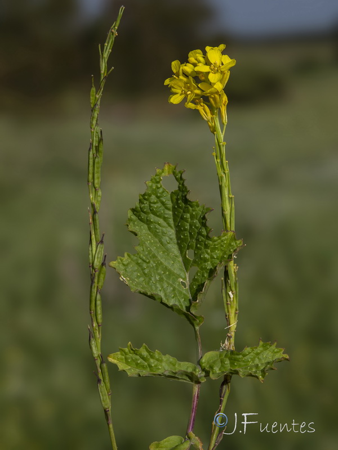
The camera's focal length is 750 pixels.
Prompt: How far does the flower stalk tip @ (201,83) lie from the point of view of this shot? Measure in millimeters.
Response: 196 mm

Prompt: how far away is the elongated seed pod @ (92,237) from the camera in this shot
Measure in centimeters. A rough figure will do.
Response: 19 cm

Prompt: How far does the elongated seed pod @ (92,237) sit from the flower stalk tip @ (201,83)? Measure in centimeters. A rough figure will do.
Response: 5 cm

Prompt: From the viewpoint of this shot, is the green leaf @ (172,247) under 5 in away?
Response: no

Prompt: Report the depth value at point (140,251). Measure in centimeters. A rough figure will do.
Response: 20 cm

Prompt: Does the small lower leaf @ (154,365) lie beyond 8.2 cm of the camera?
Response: yes

